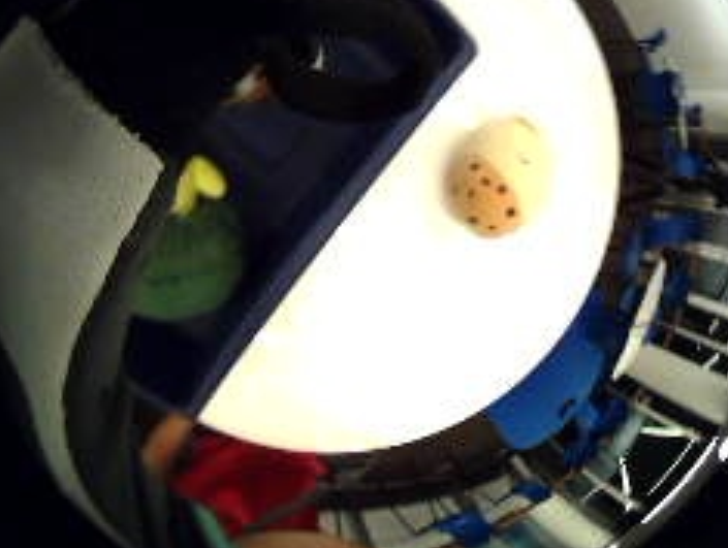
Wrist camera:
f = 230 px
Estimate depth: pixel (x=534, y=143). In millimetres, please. 182 millimetres, roughly.
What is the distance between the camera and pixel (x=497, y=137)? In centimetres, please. The depth is 18.8 centimetres.
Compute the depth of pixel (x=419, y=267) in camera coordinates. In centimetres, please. 28.0 centimetres.
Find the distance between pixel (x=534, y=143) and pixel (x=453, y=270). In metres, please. That's roughly 0.182 metres.
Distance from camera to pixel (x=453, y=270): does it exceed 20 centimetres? yes
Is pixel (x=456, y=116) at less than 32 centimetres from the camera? yes
